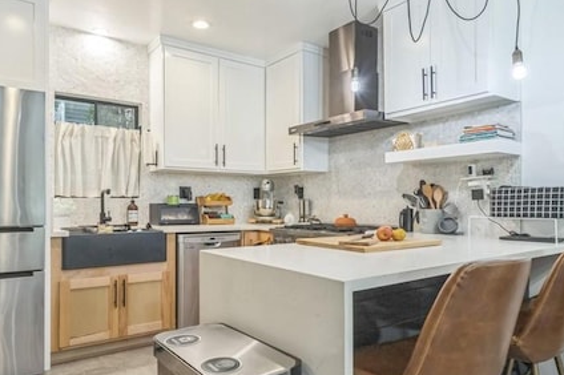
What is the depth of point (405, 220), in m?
3.143
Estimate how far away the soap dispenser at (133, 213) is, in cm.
377.0
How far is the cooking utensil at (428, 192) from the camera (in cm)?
311.4
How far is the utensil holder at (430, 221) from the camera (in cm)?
290.8
